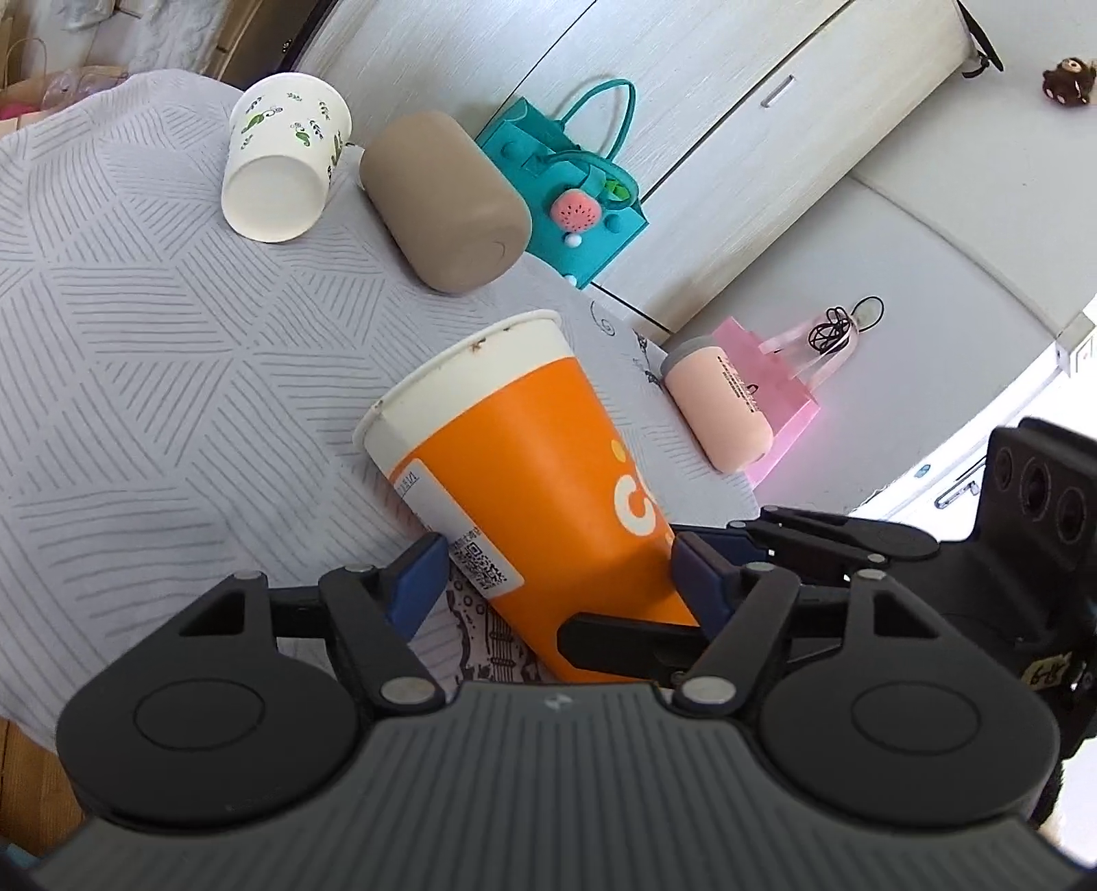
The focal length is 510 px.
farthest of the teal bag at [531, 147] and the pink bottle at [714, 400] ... teal bag
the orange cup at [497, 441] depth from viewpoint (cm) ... 14
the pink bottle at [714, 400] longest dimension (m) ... 0.12
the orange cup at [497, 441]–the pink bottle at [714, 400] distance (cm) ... 31
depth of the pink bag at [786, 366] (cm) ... 91
